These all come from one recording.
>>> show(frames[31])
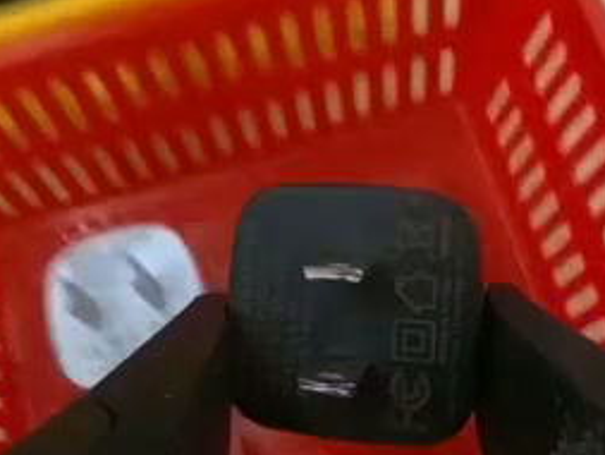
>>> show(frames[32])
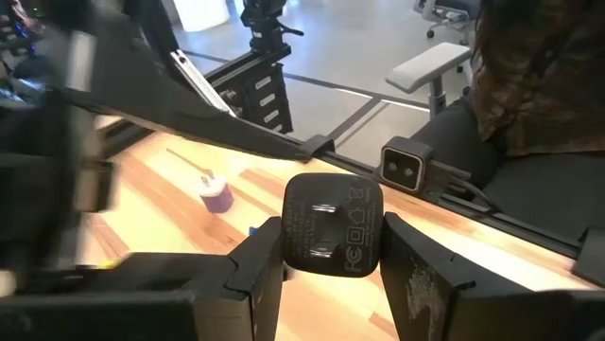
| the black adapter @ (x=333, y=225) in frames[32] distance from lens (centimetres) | 9 |
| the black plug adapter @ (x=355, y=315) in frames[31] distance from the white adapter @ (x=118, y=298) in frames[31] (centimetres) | 7 |
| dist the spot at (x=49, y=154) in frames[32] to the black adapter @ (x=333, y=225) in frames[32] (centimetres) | 9 |
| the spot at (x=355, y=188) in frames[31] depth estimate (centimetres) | 10 |
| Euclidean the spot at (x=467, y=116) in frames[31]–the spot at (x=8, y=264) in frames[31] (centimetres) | 12 |
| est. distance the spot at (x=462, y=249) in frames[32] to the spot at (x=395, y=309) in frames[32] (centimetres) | 23 |
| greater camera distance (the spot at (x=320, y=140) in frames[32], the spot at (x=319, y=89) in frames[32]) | spot at (x=319, y=89) in frames[32] |
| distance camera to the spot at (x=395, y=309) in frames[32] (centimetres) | 9 |
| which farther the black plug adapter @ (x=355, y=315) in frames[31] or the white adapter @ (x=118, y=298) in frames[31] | white adapter |
